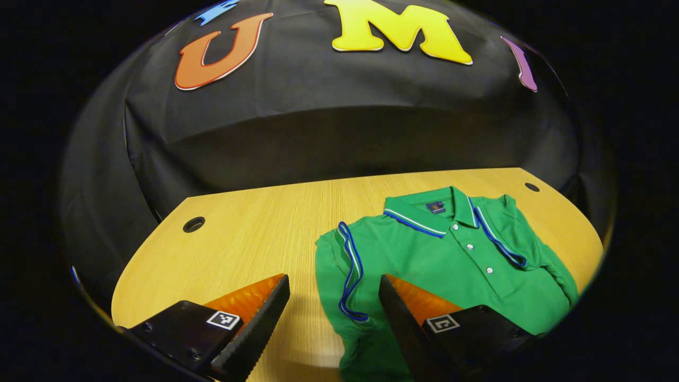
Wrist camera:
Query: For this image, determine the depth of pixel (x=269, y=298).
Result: 84 millimeters.
